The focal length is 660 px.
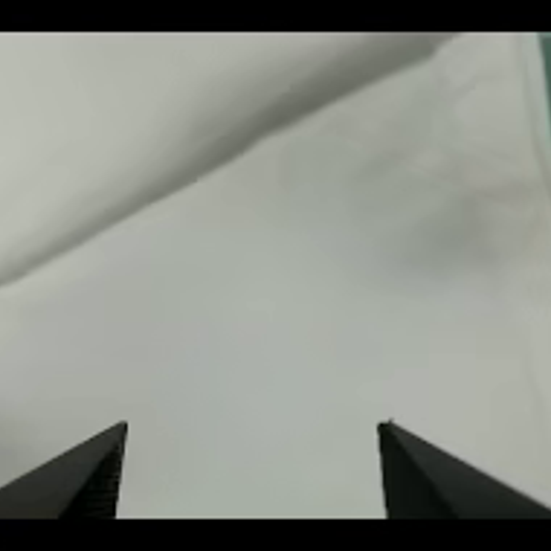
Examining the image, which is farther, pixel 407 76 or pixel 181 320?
pixel 181 320

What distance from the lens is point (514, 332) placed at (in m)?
0.215

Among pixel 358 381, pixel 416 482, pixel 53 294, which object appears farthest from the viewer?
pixel 53 294

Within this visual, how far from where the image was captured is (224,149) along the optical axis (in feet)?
0.864

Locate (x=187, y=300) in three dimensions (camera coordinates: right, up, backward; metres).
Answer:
(-0.040, -0.011, -0.298)

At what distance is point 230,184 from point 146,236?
2.27 inches

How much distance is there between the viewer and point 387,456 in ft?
0.606

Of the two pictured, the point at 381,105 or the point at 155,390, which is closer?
the point at 381,105

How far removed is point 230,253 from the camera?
275mm

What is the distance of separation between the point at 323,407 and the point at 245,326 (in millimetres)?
47

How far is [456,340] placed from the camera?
227 millimetres

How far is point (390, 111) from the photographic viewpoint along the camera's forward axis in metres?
0.219

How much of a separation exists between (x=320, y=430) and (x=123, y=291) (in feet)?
0.391

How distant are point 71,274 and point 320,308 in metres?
0.150

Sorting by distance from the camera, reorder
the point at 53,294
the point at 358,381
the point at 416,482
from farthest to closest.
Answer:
1. the point at 53,294
2. the point at 358,381
3. the point at 416,482

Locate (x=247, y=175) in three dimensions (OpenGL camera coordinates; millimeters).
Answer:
(-11, 39, -260)

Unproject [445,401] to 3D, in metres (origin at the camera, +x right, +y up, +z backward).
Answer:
(0.060, -0.045, -0.236)

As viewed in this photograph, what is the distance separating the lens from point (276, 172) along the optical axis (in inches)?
9.90

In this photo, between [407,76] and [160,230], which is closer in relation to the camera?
[407,76]

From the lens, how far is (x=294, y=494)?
291mm

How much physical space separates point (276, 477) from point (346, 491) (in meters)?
0.037

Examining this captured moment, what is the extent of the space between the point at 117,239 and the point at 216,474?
123 millimetres

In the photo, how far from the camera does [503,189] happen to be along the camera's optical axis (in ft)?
0.671
